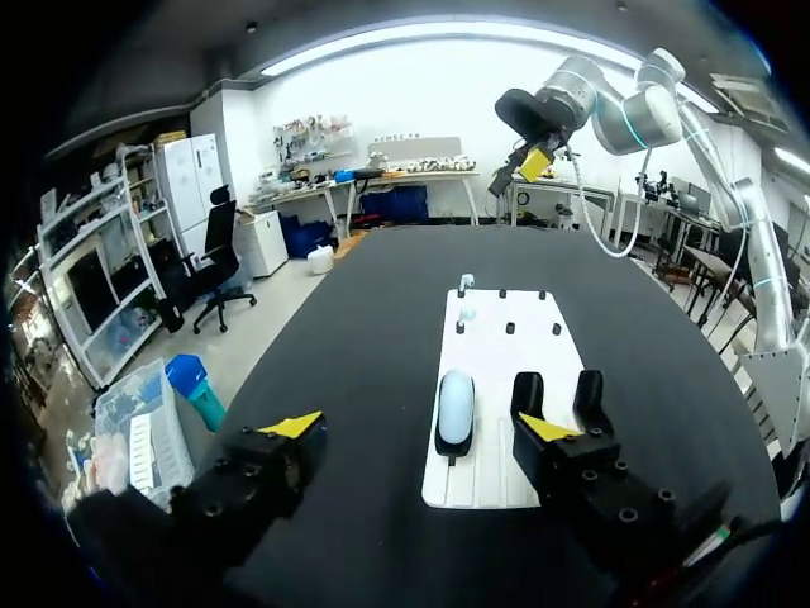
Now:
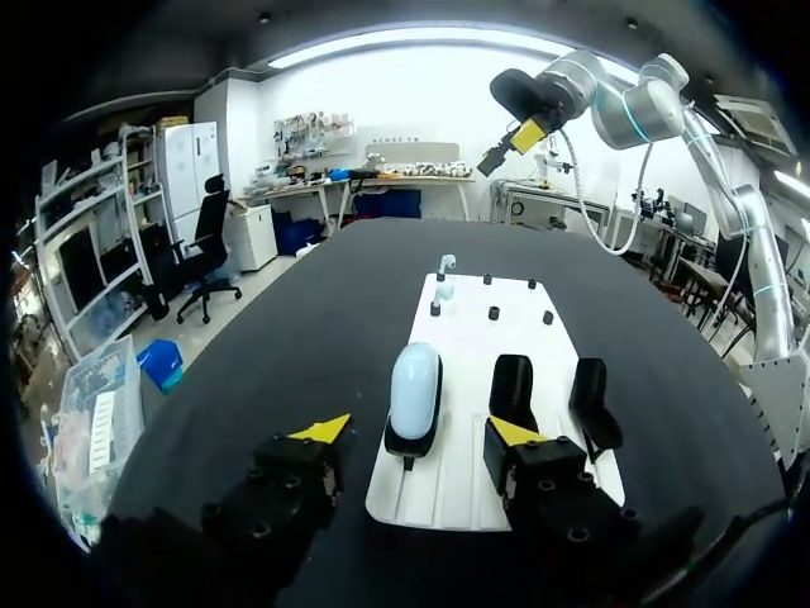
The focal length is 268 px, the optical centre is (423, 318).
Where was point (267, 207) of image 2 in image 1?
[274, 213]
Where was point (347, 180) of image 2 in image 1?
[352, 181]
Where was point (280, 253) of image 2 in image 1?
[291, 257]
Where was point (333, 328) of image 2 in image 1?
[372, 349]
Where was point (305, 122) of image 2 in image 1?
[304, 126]
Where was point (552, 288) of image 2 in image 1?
[561, 297]
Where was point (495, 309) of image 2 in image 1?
[511, 325]
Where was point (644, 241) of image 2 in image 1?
[650, 224]
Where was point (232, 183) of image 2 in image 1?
[237, 192]
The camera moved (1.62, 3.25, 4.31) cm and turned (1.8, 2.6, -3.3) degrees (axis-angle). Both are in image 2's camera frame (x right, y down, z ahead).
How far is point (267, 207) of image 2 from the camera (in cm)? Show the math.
Same point in image 1: (274, 213)
Lens distortion: too large to triangulate
Depth ≈ 226.3 cm
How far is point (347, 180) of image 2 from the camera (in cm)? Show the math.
Same point in image 1: (352, 181)
Lens distortion: too large to triangulate
Depth ≈ 230.7 cm
